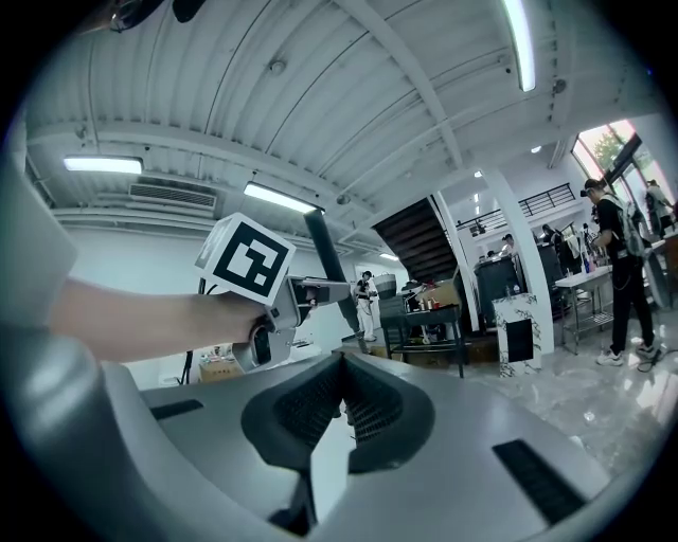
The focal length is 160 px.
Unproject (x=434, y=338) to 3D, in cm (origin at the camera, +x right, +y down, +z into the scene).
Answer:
(188.5, 146.4, 278.9)

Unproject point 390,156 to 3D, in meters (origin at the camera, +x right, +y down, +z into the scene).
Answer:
(0.862, -1.919, 2.416)

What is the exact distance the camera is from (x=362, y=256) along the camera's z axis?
6548 mm

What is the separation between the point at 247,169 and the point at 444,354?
5.11 meters

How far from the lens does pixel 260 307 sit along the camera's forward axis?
176 millimetres

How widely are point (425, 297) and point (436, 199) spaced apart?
2.51 meters

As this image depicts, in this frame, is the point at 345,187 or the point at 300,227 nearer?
the point at 345,187

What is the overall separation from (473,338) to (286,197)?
14.427ft

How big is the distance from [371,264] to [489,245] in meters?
4.30

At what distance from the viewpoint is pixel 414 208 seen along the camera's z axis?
4089 millimetres

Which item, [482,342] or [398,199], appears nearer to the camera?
[482,342]

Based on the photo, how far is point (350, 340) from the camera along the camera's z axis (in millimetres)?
4733

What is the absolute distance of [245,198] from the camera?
10.232 ft

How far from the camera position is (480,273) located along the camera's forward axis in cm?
264.3

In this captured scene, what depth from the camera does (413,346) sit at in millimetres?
2785

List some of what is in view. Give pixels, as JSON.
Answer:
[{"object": "stick", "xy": [321, 250]}]

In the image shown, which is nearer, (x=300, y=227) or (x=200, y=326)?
(x=200, y=326)

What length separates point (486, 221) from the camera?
323.3 cm
